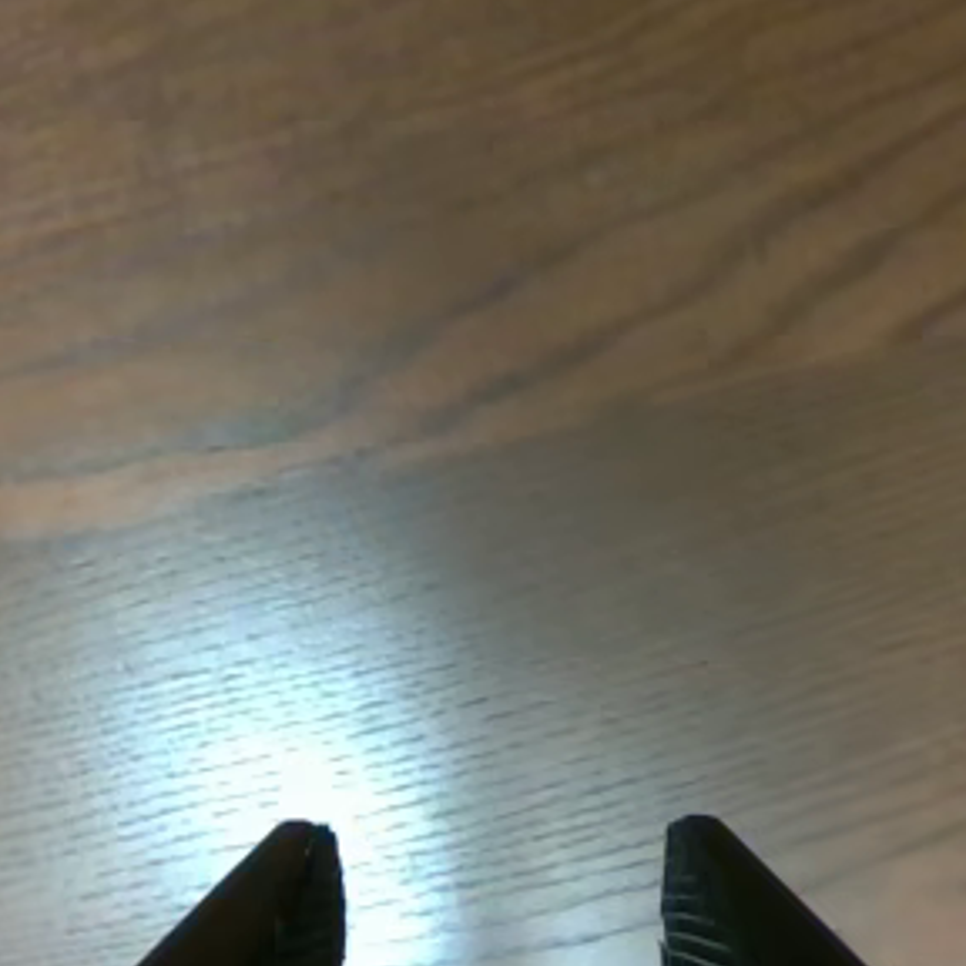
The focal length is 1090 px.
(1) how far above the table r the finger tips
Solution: about 20.4 cm
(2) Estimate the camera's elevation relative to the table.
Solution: about 28.5 cm
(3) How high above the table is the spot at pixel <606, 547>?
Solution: about 0.0 cm
